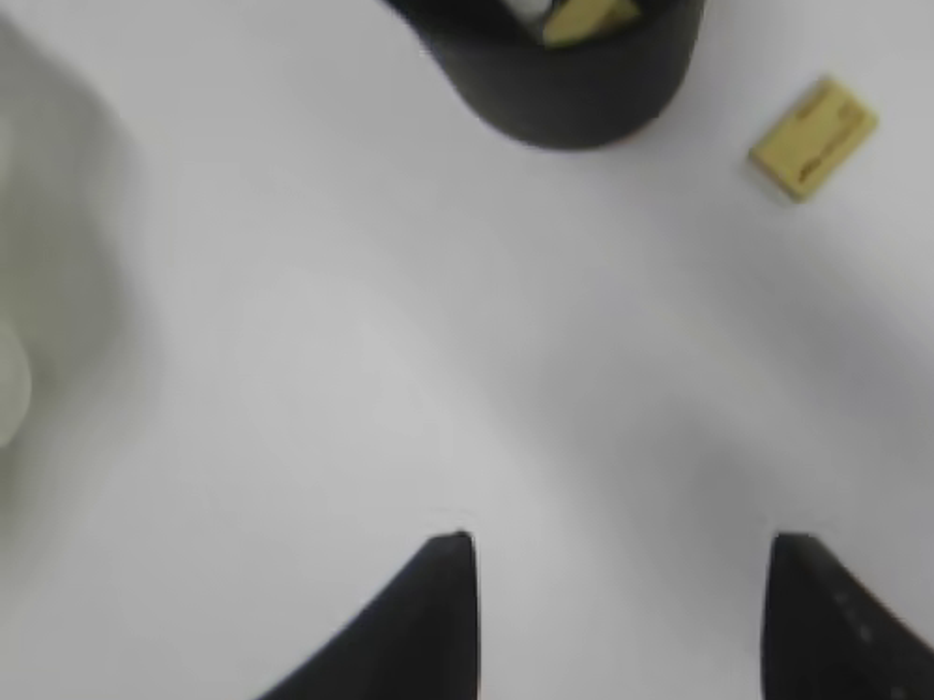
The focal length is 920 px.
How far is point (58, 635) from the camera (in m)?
0.288
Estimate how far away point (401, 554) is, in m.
0.284
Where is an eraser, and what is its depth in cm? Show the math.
Position in the image: (817, 135)
Opposite edges: (773, 181), (854, 97)
Apparent span = sqrt((854 - 773)^2 + (181 - 97)^2) = 117 px
Real span ≈ 3.3 cm
Distance from the camera = focal length * real span / apparent span = 920 * 3.3 / 117 = 25.9 cm
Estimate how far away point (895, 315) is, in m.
0.276
